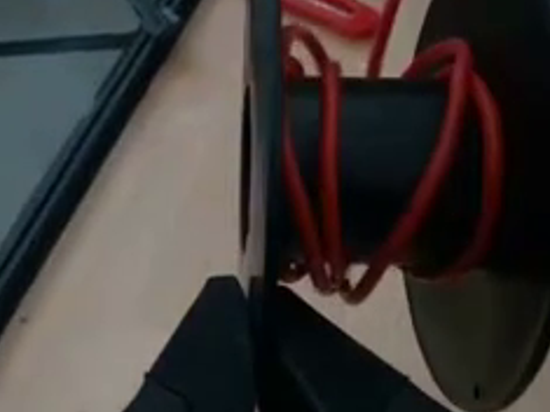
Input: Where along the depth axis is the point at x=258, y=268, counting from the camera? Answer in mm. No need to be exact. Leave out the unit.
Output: 99
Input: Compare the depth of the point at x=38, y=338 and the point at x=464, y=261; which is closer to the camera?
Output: point at x=464, y=261
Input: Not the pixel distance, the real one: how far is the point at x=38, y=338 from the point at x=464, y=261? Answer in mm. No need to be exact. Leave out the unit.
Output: 374
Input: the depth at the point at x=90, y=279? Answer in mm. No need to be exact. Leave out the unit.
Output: 461
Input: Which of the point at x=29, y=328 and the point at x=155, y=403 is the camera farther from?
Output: point at x=29, y=328
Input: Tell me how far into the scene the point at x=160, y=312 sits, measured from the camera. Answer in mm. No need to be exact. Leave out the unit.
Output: 425
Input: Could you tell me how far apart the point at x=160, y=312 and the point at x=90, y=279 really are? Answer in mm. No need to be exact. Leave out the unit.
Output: 63
